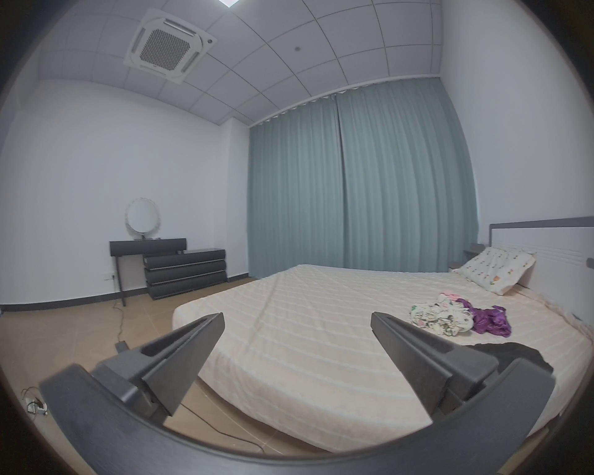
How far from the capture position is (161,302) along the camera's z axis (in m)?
1.499

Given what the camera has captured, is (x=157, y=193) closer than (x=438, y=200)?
No

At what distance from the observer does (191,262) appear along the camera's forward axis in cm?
201.4

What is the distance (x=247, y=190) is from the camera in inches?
110.16

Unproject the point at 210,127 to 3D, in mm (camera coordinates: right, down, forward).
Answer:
(-1587, -2046, 2405)

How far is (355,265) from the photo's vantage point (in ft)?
6.259

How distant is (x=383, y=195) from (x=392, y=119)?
41.17 inches

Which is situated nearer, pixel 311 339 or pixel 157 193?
pixel 311 339

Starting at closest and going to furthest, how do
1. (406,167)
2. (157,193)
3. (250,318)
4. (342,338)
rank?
(342,338) < (250,318) < (406,167) < (157,193)

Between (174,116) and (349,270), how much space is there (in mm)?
3404

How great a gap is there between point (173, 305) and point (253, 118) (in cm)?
325.9

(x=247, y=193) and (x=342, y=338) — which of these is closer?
(x=342, y=338)

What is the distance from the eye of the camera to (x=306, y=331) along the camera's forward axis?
579 millimetres

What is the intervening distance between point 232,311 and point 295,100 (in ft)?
9.741

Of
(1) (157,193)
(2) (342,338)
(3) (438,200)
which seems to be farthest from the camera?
(1) (157,193)

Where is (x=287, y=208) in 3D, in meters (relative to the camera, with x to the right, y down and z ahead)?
(-0.130, -0.439, 2.384)

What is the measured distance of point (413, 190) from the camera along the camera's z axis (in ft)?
5.024

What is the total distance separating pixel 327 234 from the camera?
2082 mm

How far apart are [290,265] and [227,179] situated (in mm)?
1737

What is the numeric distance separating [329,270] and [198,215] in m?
2.207

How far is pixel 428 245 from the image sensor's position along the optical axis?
1.473 meters

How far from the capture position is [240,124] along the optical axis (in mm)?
2573

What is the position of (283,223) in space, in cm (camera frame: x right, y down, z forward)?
(-19.3, -21.5, 243.0)
